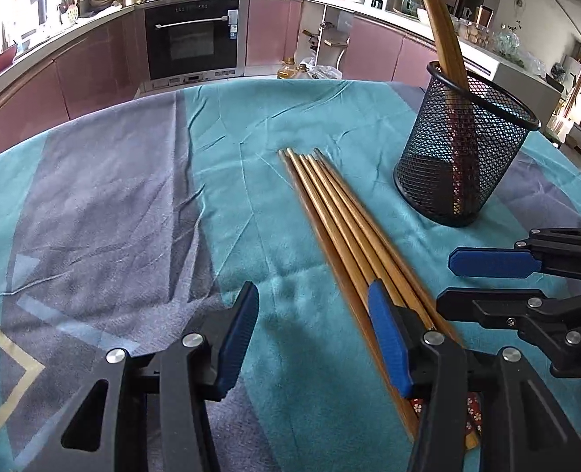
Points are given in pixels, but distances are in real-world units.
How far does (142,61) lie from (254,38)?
3.103 ft

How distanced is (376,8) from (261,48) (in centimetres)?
128.0

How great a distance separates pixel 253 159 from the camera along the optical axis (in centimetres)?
20.3

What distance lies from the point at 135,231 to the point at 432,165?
0.200 m

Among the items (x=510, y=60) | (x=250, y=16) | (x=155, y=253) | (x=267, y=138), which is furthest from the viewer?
(x=250, y=16)

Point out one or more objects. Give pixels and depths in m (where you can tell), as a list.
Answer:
- black mesh cup [463, 161]
- oven [193, 41]: 1.674 m
- table [102, 196]: 0.166 m

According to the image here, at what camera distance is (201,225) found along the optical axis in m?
0.160

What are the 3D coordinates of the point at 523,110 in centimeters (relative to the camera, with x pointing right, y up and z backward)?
(17.1, 9.1, -13.1)

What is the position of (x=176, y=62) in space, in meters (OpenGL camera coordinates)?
(-0.970, 1.389, -1.773)

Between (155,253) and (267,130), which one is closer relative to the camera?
(155,253)

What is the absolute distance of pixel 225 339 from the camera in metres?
0.081

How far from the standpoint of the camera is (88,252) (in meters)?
0.139

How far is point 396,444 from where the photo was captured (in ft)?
0.298

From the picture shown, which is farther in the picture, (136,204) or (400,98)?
(400,98)

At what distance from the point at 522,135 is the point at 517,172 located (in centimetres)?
18.5

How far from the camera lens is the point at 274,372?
0.371ft

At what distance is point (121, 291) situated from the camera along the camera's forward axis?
12.9 centimetres

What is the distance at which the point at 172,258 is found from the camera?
14.5 cm
